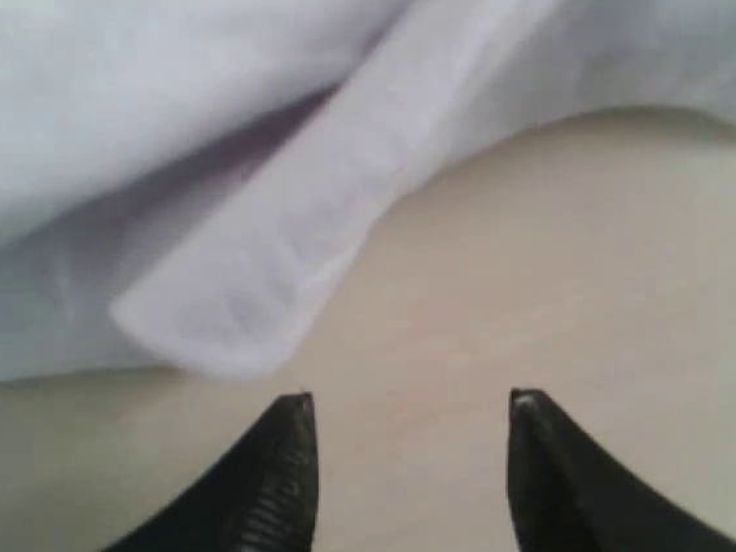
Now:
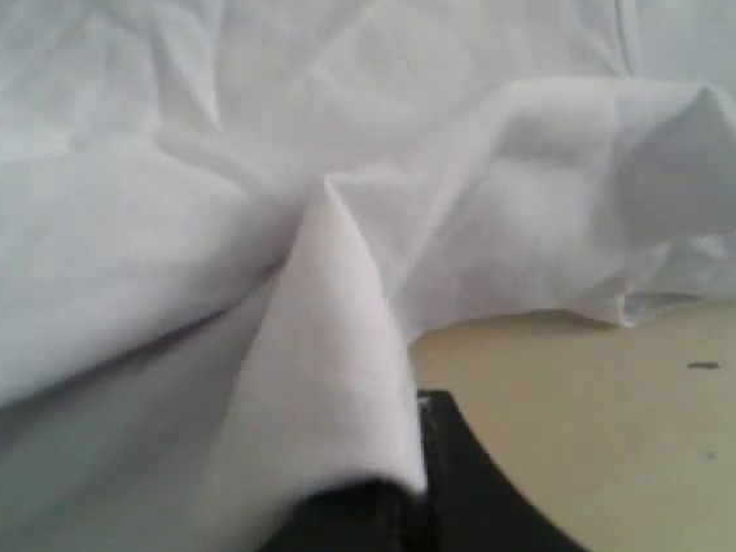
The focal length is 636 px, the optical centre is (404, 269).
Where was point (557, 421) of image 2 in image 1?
[704, 254]
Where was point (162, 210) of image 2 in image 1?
out of view
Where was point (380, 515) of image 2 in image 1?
on the gripper
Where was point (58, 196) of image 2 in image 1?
out of view
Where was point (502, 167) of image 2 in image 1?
out of view
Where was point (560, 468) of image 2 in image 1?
[708, 308]
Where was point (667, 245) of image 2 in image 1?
out of view
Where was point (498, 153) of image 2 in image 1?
out of view
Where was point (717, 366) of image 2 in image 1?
out of view
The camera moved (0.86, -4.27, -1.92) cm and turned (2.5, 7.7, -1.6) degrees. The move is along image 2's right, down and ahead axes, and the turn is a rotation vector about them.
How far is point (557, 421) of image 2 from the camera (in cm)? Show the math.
In image 1: (704, 254)
Lens distortion: small
With the camera's turn undone = (704, 254) rotated by (-2.5, -7.7, 1.6) degrees = (605, 289)
Parallax in y = 289 - 421 = -132 px
Pixels from centre = 289 - 269 = 20 px
Depth = (focal length · move down - pixels from centre · move ahead) / parallax = (636 · (-4.27) - 20 · (-1.92)) / (-132) = (-2715.72 - (-38.4)) / (-132) = -2677.32 / (-132) = 20.3 cm
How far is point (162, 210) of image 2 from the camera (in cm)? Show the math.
In image 1: out of view, so can't triangulate
Depth ≈ 15.1 cm
